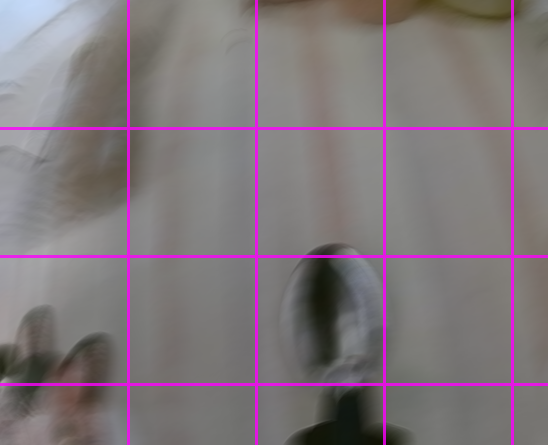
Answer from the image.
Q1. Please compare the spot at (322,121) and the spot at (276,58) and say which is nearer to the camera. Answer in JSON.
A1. {"answer": "spot at (322,121)"}

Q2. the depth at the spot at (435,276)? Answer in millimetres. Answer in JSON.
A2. {"answer_mm": 145}

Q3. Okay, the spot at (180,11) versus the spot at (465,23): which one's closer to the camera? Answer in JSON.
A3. {"answer": "spot at (465,23)"}

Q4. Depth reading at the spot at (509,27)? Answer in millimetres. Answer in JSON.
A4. {"answer_mm": 189}

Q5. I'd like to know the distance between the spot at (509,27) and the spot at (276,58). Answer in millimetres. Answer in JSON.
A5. {"answer_mm": 153}

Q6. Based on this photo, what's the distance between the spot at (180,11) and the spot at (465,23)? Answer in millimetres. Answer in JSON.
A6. {"answer_mm": 233}

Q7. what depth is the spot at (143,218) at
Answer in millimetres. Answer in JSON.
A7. {"answer_mm": 203}

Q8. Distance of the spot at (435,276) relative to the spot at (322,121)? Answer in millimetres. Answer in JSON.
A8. {"answer_mm": 99}

